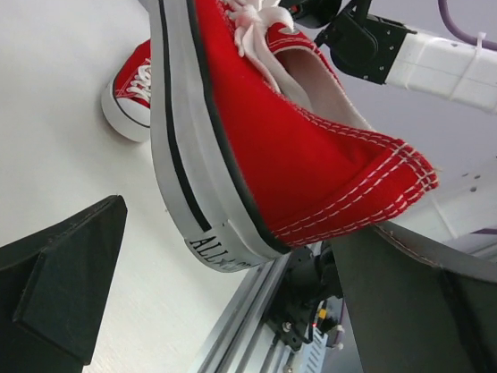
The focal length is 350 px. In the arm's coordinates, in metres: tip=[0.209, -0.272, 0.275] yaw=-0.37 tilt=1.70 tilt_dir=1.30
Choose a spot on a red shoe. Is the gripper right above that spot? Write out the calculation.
Red shoe: pixel (269, 165)
Going straight down, the gripper lands at: (32, 369)
Offset right in the image ≈ -0.012 m (measured in the arm's xy plane; from this camera angle, the point appears right of the landing spot)
Offset up in the image ≈ -0.020 m (measured in the arm's xy plane; from this camera angle, the point appears above the landing spot)
Image right, in the arm's axes = (cos(yaw), sin(yaw)) = (cos(-0.37), sin(-0.37)) = (0.932, -0.362)
Image up, in the arm's axes = (-sin(yaw), cos(yaw)) = (0.362, 0.932)
Move = offset right * image right + offset up * image up = -0.012 * (0.932, -0.362) + (-0.020) * (0.362, 0.932) = (-0.018, -0.014) m
Target = tip + move = (0.209, -0.272) + (-0.018, -0.014) = (0.191, -0.286) m
Distance to move = sqrt((-0.018)^2 + (-0.014)^2) = 0.023 m
Lined up (within 0.02 m)? 0.023 >= 0.02, so no
